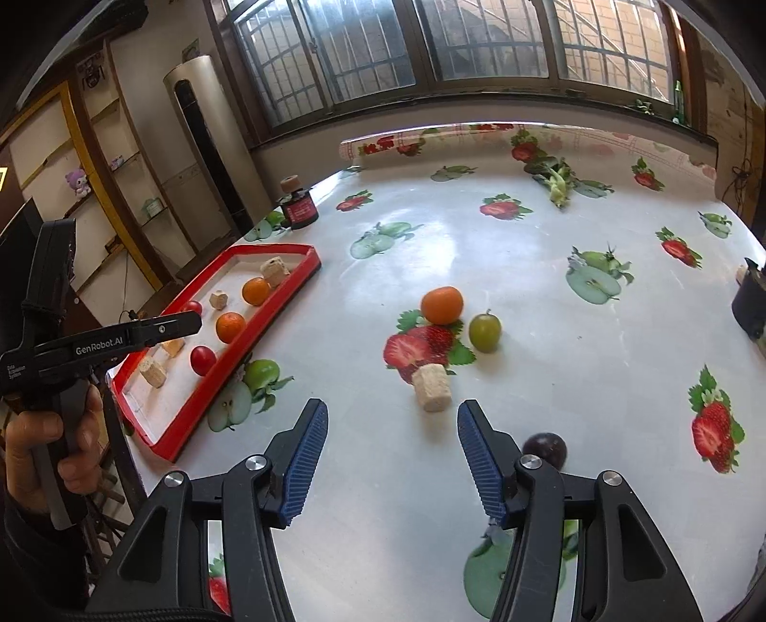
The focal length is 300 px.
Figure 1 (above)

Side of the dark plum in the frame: right.
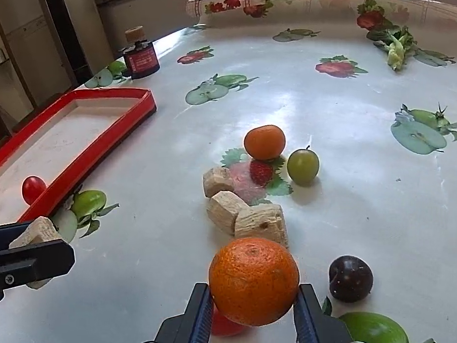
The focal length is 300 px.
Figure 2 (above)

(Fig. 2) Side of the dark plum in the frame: right.
